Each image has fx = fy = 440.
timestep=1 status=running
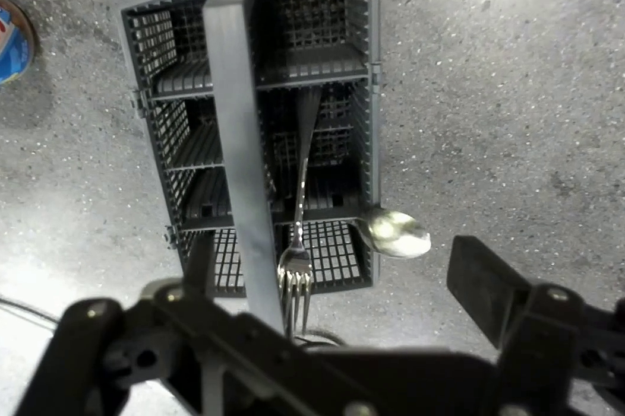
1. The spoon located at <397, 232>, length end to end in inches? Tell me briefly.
Estimated 2.2in.
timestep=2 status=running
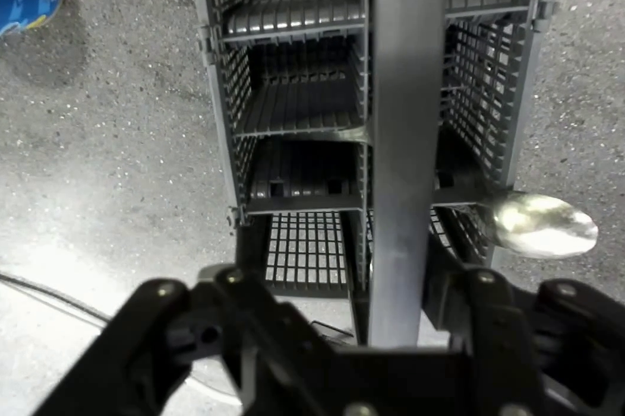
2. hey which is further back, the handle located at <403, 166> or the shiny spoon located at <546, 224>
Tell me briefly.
The shiny spoon is farther.
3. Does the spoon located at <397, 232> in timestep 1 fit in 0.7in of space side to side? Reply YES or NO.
NO
